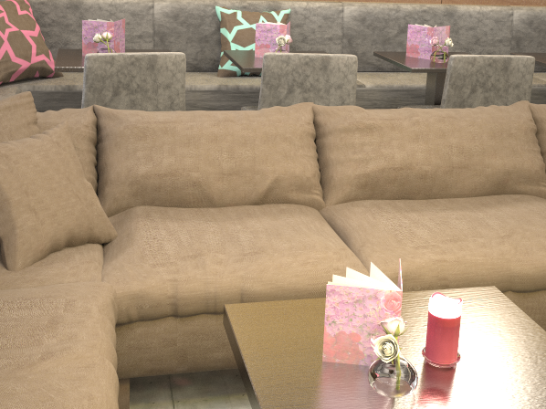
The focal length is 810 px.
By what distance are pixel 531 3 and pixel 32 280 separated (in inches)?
152

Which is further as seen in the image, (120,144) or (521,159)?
(521,159)

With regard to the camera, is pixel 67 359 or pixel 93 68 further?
pixel 93 68

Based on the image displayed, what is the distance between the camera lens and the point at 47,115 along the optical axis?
2.42m

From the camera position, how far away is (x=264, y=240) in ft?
7.34

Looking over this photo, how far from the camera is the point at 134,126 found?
2409mm

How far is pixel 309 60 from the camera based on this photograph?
3105 millimetres

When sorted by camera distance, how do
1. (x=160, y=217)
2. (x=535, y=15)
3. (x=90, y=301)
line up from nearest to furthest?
1. (x=90, y=301)
2. (x=160, y=217)
3. (x=535, y=15)

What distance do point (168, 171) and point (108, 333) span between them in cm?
71

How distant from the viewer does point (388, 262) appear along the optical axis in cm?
214

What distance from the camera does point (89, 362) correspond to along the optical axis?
164 centimetres

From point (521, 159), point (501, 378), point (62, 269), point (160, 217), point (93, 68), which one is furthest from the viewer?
point (93, 68)

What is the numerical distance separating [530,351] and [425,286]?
0.49 m

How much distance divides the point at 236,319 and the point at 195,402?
0.55 m

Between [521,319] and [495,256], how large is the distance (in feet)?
1.40

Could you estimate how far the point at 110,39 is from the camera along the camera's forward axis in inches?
136

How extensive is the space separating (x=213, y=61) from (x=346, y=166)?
199cm

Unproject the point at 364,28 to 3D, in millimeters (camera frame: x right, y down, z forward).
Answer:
(518, -987, 4465)

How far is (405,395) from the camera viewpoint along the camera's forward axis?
150 centimetres

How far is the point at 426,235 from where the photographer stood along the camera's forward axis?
90.6 inches

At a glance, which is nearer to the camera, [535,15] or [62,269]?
[62,269]

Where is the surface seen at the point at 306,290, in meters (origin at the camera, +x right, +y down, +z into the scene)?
(0.08, 0.21, 2.08)

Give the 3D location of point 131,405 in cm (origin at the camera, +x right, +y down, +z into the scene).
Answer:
(-37, 51, 220)
